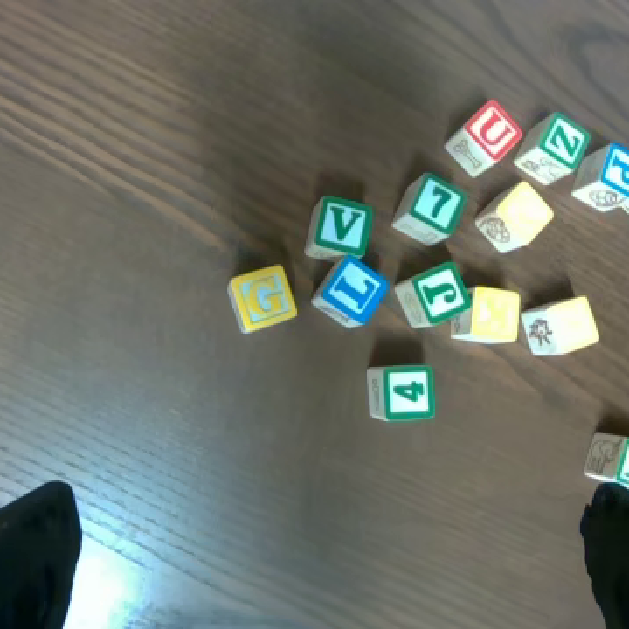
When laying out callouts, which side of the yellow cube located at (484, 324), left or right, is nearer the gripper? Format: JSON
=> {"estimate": "left"}
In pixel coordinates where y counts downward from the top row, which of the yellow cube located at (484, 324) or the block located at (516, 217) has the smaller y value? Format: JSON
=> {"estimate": "the block"}
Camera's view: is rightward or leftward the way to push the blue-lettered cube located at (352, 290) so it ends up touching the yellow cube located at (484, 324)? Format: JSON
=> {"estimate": "rightward"}
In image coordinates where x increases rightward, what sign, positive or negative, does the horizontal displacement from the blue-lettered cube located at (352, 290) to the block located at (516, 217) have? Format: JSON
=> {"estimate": "positive"}
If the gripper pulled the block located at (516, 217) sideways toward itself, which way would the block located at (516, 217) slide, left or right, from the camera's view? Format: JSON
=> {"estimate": "left"}
